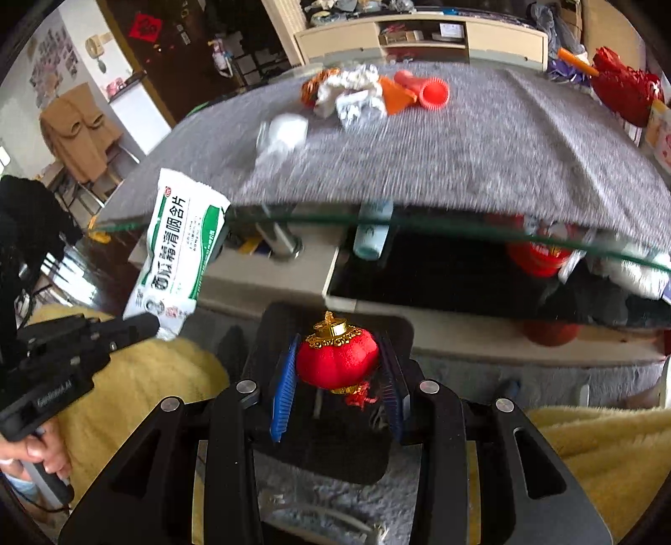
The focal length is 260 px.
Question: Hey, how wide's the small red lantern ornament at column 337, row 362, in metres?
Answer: The small red lantern ornament at column 337, row 362: about 0.032m.

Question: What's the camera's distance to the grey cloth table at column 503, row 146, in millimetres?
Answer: It's roughly 165mm from the lens.

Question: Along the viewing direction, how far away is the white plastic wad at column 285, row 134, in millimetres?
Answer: It's 205mm away.

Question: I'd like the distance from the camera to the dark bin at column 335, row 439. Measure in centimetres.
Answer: I'd say 23.1cm.

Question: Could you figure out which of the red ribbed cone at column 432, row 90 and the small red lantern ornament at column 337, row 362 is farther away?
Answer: The red ribbed cone is the farther one.

